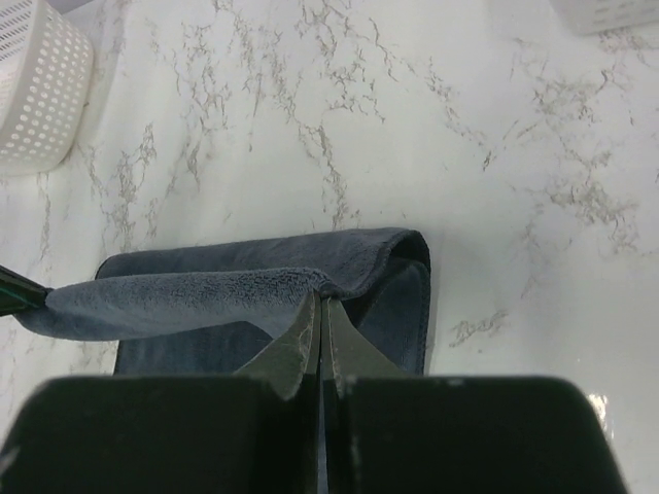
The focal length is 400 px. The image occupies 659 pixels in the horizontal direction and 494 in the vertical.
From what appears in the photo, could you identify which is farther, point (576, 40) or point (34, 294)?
point (34, 294)

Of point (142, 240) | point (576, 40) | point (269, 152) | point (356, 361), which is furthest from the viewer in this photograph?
point (142, 240)

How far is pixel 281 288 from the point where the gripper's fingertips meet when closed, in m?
0.026

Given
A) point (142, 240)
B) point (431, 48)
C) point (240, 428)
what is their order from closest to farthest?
point (240, 428), point (431, 48), point (142, 240)

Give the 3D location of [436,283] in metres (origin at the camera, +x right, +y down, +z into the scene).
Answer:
(0.070, 0.023, 0.261)

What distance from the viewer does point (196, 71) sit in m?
0.426

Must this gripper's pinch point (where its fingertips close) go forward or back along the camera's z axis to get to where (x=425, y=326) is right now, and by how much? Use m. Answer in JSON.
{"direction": "forward", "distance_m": 0.102}

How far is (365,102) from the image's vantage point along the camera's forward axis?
0.315 metres

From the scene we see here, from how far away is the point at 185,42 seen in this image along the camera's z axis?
0.446m

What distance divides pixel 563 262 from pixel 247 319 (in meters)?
0.178

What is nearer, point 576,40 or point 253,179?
point 576,40

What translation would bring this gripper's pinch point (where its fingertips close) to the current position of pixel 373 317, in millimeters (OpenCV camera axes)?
(31, 23, 104)

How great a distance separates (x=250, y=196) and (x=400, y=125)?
0.141m

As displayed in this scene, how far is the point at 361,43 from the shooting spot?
1.077 ft

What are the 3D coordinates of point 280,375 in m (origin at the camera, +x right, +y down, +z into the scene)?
(-0.009, 0.025, 0.078)

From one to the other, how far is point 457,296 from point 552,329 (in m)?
0.055

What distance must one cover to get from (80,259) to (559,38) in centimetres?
50.1

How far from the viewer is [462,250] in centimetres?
25.6

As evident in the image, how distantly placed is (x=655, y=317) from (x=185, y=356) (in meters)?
0.323

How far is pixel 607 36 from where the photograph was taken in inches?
9.45

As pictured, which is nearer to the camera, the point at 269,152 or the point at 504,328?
the point at 504,328

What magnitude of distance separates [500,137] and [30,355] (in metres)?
0.547

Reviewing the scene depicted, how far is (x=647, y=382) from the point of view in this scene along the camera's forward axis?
0.200m

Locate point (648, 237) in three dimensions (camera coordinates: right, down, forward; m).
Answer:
(0.170, -0.006, 0.211)

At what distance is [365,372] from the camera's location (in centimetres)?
7.9

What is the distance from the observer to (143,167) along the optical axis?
1.432ft

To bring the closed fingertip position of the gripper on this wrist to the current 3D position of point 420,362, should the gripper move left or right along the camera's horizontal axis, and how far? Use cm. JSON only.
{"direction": "right", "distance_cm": 5.9}
